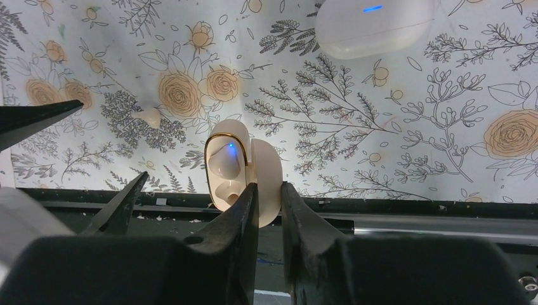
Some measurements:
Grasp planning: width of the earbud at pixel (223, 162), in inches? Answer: 0.7 inches
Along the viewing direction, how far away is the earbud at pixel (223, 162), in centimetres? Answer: 14.3 centimetres
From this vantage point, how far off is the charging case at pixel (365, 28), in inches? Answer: 6.3 inches
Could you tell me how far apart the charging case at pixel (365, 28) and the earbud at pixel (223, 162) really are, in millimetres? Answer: 113 millimetres
